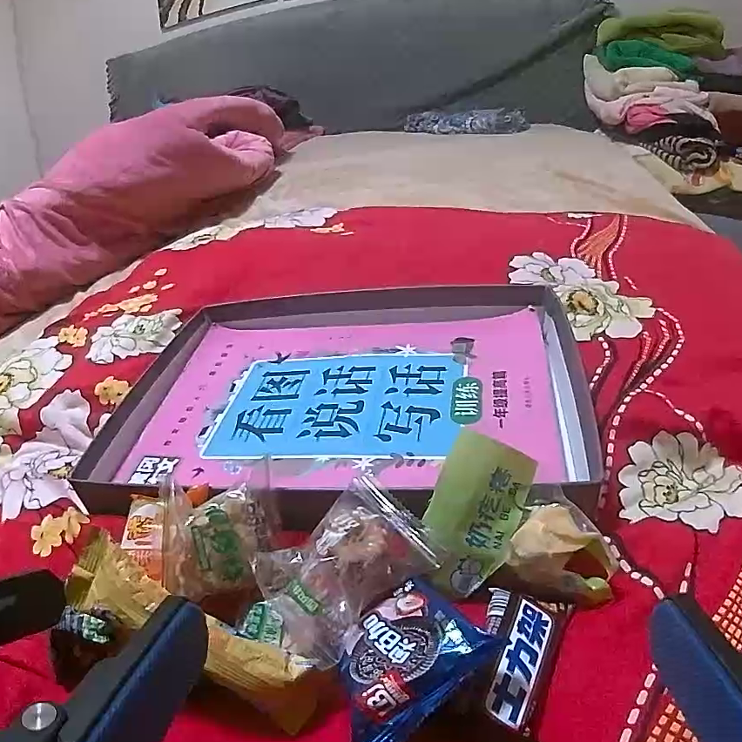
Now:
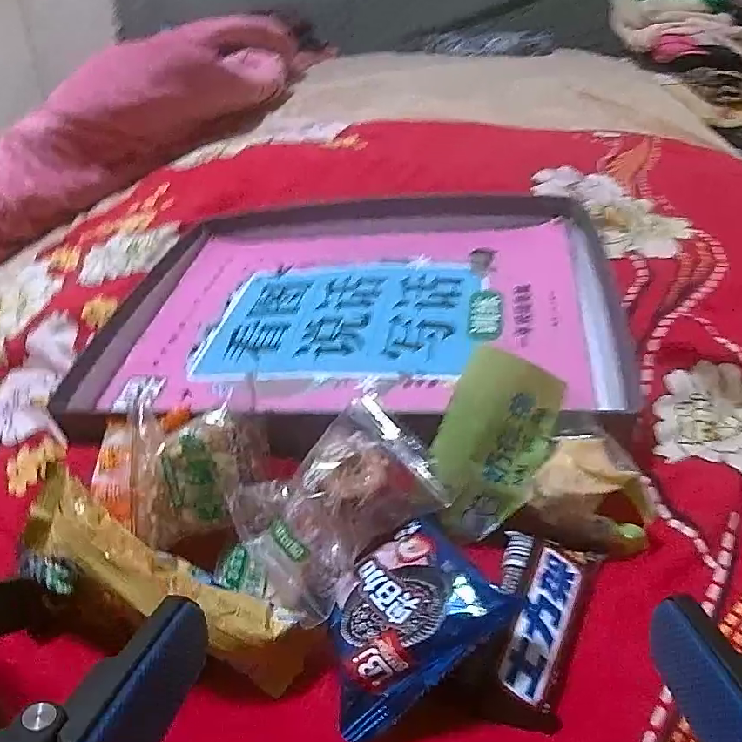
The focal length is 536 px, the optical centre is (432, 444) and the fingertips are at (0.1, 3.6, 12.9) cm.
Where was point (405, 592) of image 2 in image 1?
[404, 638]
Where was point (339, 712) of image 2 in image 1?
[350, 740]
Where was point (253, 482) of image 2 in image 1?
[270, 549]
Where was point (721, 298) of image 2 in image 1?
[680, 372]
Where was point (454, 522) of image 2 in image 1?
[443, 582]
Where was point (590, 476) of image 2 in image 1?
[558, 539]
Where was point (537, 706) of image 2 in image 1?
[519, 730]
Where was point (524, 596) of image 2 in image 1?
[506, 638]
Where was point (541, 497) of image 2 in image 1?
[517, 558]
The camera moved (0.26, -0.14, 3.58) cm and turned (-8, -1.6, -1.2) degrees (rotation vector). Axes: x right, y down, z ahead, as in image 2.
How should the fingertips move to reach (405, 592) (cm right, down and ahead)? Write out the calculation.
Same point in image 1: (404, 638)
Lens distortion: too large to triangulate
Depth ≈ 16.8 cm
Right of the camera ≈ -0.9 cm
Down from the camera ≈ 4.8 cm
Offset = (right, down, depth) − fingertips = (-0.9, 4.8, 16.8) − (0.1, 3.6, 12.9) = (-1.0, 1.2, 3.9) cm
Between the fingers? no
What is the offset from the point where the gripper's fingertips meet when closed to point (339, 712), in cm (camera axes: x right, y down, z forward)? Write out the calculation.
Same point in image 1: (350, 740)
Lens distortion: too large to triangulate
Depth ≈ 15.1 cm
Right of the camera ≈ -2.9 cm
Down from the camera ≈ 8.4 cm
Offset = (right, down, depth) − fingertips = (-2.9, 8.4, 15.1) − (0.1, 3.6, 12.9) = (-3.0, 4.8, 2.2) cm
Between the fingers? no
